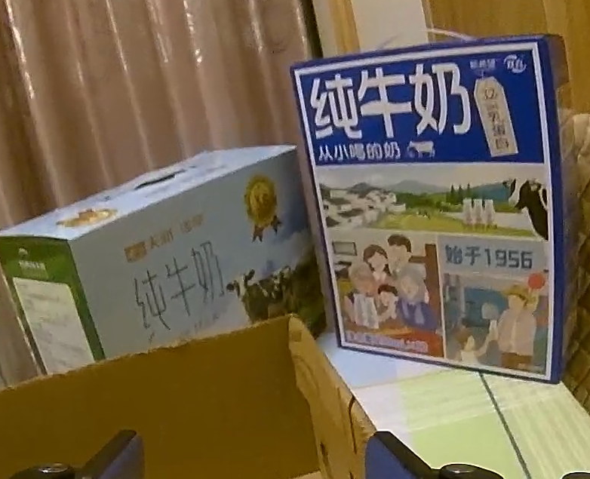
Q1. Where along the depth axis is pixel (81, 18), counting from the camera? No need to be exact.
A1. Roughly 1.28 metres

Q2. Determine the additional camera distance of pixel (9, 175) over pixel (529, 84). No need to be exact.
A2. Roughly 0.90 metres

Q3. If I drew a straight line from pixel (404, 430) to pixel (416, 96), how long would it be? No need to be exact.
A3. Roughly 0.26 metres

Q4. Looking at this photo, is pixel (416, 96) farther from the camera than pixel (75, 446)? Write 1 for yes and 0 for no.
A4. 1

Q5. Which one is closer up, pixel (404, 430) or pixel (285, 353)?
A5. Pixel (285, 353)

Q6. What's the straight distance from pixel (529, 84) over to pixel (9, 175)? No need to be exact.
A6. Roughly 1.25 metres

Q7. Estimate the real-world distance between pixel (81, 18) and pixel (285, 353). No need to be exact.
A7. Roughly 1.24 metres

